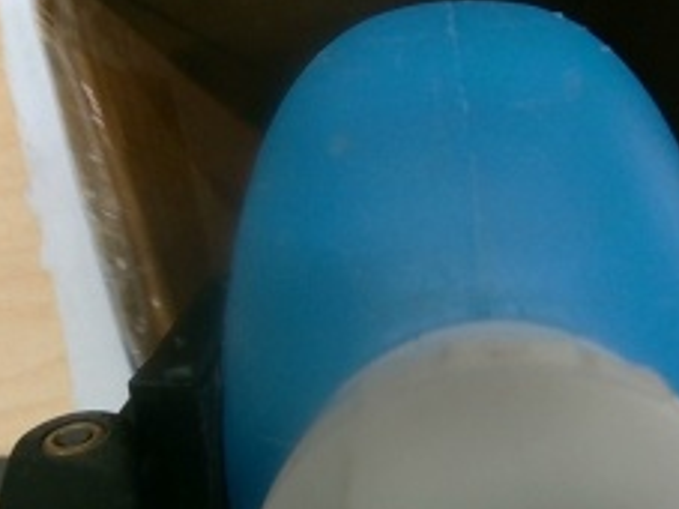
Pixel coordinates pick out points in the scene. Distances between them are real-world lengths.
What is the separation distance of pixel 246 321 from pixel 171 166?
1.59 inches

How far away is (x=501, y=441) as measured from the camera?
2.34 inches

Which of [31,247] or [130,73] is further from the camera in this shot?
[31,247]

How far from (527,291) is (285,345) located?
30mm

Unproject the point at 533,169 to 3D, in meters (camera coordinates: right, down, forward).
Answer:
(0.025, -0.011, 0.081)

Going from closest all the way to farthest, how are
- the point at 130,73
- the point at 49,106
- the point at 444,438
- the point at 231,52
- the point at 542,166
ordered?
the point at 444,438 → the point at 542,166 → the point at 130,73 → the point at 231,52 → the point at 49,106

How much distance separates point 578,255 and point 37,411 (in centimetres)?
29.5

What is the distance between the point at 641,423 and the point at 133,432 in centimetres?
6.0

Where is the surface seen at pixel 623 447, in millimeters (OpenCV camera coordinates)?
(26, 18, 58)

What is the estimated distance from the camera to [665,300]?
77 mm

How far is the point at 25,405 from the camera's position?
0.309 m

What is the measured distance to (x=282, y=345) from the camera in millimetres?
82

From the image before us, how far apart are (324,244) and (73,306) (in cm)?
23.5

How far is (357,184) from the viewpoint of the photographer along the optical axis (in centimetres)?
8.4

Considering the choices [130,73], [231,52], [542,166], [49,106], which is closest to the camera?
[542,166]

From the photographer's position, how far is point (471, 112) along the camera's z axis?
0.281 feet

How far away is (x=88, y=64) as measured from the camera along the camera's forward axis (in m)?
0.095

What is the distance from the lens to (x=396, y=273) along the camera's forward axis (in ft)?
0.257

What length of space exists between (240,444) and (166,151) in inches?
2.15

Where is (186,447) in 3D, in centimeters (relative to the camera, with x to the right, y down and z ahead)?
(-2.0, 2.5, 8.5)

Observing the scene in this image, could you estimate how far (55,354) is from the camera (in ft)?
0.990

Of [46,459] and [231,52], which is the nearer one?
[46,459]

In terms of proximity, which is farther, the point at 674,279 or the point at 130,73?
the point at 130,73
